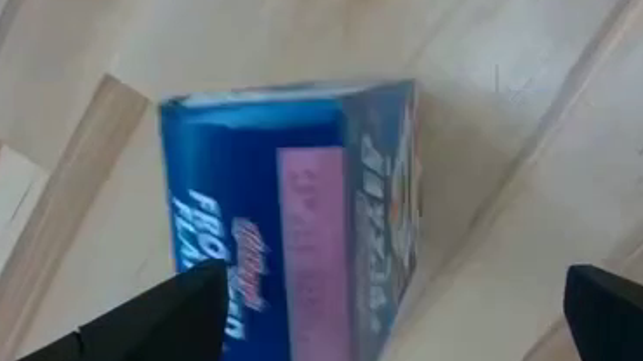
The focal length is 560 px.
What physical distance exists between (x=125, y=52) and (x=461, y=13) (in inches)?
5.43

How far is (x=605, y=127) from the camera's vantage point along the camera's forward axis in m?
0.222

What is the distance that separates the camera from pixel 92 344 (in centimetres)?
7.2

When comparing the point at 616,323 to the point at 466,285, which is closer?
the point at 616,323

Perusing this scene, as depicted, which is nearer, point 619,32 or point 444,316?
point 619,32

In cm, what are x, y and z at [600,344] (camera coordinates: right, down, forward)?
(4.7, 2.8, 9.2)

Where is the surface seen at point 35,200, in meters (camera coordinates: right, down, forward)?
(-0.127, 0.009, 0.255)

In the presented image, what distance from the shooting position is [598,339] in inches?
3.63

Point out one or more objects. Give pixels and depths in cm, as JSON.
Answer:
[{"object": "blue box", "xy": [292, 247], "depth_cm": 11.8}]

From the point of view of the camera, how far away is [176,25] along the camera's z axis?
233 millimetres

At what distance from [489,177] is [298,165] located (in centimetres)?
13.9

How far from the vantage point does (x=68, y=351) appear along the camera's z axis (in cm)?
7.1

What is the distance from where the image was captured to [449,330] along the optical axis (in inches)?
9.69

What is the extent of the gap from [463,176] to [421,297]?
5.7 centimetres

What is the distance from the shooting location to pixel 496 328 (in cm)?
24.4

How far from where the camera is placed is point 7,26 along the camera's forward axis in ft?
0.792

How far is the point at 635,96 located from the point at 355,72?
11.2cm

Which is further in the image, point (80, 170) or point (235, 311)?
point (80, 170)
